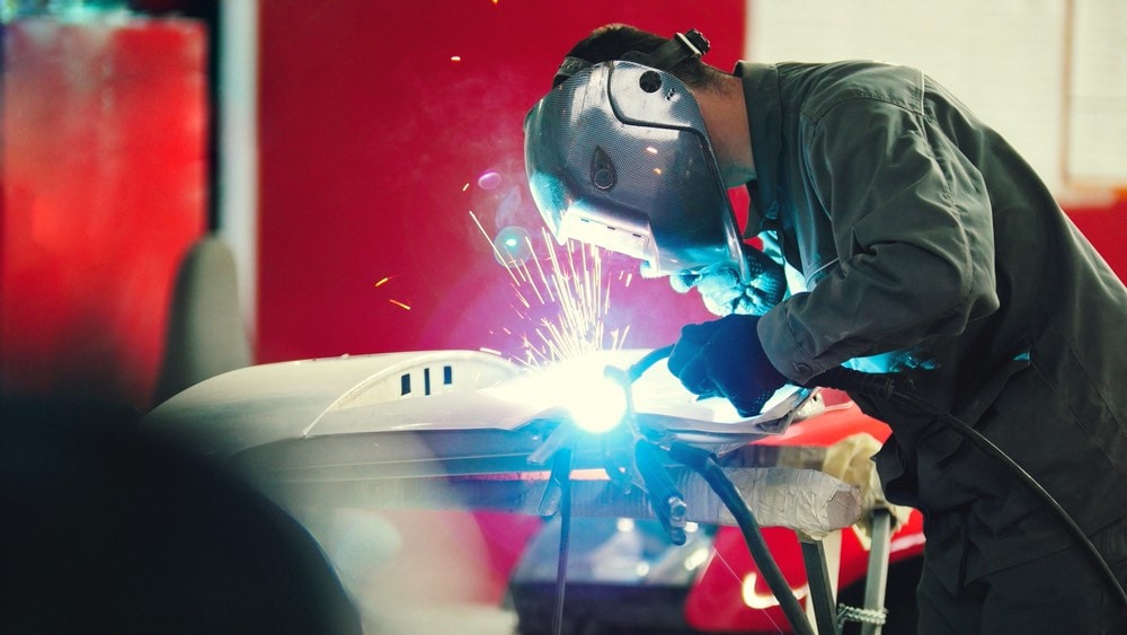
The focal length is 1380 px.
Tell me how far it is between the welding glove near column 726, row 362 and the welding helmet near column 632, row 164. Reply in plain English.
Straight line: 28 cm.
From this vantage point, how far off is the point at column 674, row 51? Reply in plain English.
Its depth is about 162 cm.
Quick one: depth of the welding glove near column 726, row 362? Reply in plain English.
That's 150 cm.
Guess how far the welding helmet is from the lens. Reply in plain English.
About 162 cm from the camera.
